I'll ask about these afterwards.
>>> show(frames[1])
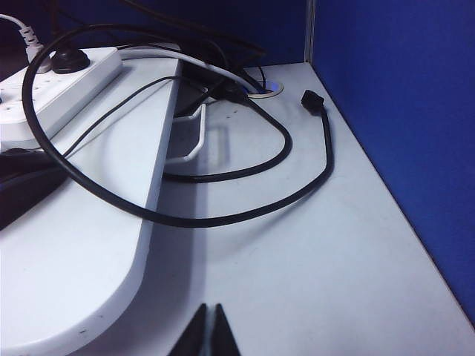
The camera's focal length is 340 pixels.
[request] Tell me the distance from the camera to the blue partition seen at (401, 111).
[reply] 0.278 m
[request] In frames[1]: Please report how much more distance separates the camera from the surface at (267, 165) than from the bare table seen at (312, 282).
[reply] 0.110 m
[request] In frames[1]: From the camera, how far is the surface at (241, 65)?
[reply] 0.532 m
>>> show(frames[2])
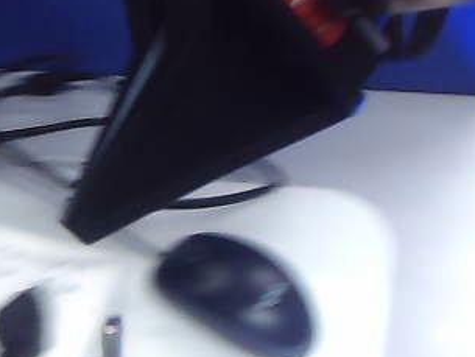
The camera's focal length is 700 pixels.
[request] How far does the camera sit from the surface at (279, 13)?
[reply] 0.178 m
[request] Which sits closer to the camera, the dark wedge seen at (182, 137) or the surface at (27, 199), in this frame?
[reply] The dark wedge seen at (182, 137)
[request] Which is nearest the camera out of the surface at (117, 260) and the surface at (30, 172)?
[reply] The surface at (117, 260)
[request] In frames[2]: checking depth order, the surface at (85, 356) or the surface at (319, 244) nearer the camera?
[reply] The surface at (85, 356)
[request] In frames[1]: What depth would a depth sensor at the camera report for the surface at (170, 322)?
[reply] 0.220 m
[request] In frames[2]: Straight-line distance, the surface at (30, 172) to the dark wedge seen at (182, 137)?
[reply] 0.455 m
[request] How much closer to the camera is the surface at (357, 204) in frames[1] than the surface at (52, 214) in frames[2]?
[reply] 0.203 m
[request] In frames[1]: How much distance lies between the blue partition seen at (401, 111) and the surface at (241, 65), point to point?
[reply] 0.310 m
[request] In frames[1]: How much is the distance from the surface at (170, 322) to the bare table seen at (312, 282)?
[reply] 0.099 m
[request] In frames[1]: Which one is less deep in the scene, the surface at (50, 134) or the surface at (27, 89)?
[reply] The surface at (27, 89)
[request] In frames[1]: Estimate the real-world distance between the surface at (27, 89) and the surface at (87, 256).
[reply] 0.129 m
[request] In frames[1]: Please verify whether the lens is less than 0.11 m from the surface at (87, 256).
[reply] No
